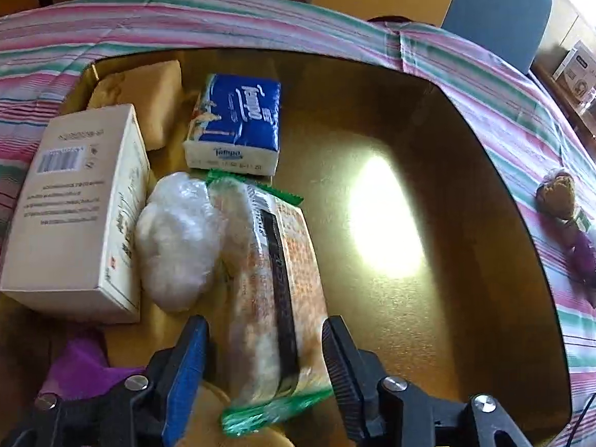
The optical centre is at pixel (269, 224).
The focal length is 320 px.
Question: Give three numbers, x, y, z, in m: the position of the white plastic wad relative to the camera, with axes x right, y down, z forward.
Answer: [-0.036, 0.000, 0.129]

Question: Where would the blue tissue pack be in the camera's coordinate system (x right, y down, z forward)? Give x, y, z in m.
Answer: [-0.015, -0.068, 0.173]

